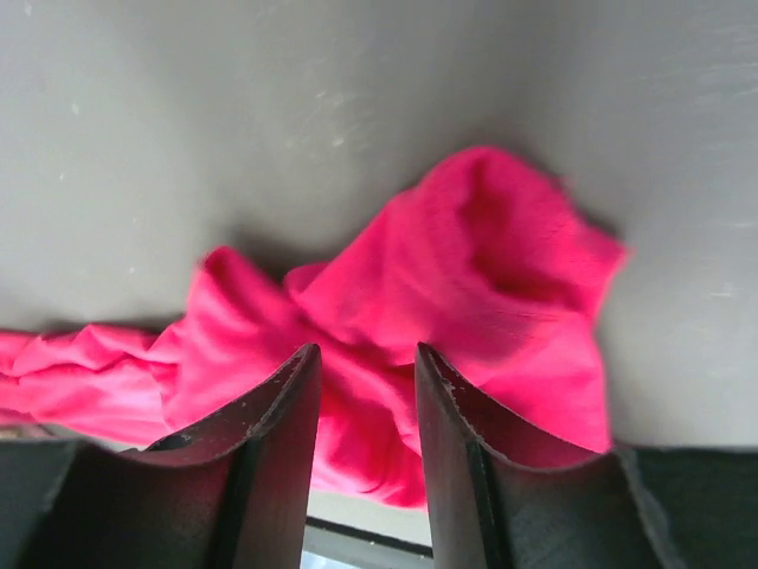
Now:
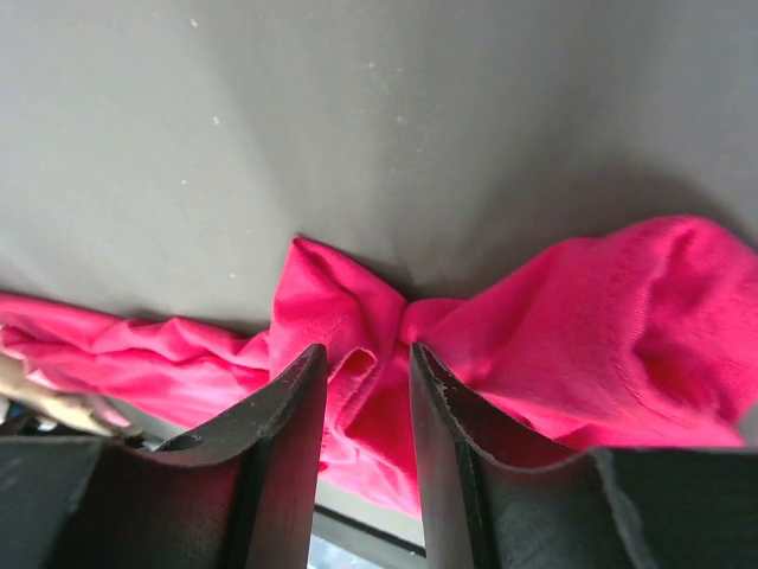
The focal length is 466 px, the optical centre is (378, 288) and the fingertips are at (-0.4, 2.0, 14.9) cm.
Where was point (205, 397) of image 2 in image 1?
[133, 404]
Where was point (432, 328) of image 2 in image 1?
[304, 294]
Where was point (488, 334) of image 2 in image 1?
[357, 290]
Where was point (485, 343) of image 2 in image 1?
[355, 298]
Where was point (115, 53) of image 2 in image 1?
out of view
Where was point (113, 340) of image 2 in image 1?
[33, 359]
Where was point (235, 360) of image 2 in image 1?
[148, 357]
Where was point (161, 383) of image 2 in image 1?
[91, 397]
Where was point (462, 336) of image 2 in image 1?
[331, 295]
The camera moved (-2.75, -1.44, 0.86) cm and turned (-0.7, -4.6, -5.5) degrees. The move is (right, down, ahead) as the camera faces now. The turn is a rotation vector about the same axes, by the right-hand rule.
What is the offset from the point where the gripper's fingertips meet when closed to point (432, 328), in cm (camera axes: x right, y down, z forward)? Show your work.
Same point in image 1: (304, 294)
Lens distortion: small
With the camera's turn undone = (304, 294) rotated by (0.7, 4.6, 5.5) degrees = (342, 283)
Parallax in x = 342 − 432 = -90 px
Pixels from centre = 342 − 378 = -36 px
Depth = (focal length × move right − pixels from centre × move ahead) ÷ parallax = (466 × (-2.75) − (-36) × 0.86) ÷ (-90) = (-1281.5 − (-30.96)) ÷ (-90) = -1250.54 ÷ (-90) = 13.9 cm
Right of the camera = (x − centre x) × depth ÷ focal length = (432 − 378) × 13.9 ÷ 466 = 1.6 cm
Down from the camera = (y − centre y) × depth ÷ focal length = (328 − 288) × 13.9 ÷ 466 = 1.2 cm
Offset = (right, down, depth) − fingertips = (1.6, 1.2, 13.9) − (-0.4, 2.0, 14.9) = (2.0, -0.8, -1.0) cm
Between the fingers? maybe
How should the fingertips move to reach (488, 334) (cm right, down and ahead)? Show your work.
Same point in image 1: (357, 290)
Lens distortion: small
With the camera's turn undone = (357, 290) rotated by (0.7, 4.6, 5.5) degrees = (395, 284)
Parallax in x = 395 − 488 = -93 px
Pixels from centre = 395 − 378 = 17 px
Depth = (focal length × move right − pixels from centre × move ahead) ÷ parallax = (466 × (-2.75) − 17 × 0.86) ÷ (-93) = (-1281.5 − 14.62) ÷ (-93) = -1296.12 ÷ (-93) = 13.9 cm
Right of the camera = (x − centre x) × depth ÷ focal length = (488 − 378) × 13.9 ÷ 466 = 3.3 cm
Down from the camera = (y − centre y) × depth ÷ focal length = (334 − 288) × 13.9 ÷ 466 = 1.4 cm
Offset = (right, down, depth) − fingertips = (3.3, 1.4, 13.9) − (-0.4, 2.0, 14.9) = (3.7, -0.6, -1.0) cm
Between the fingers? maybe
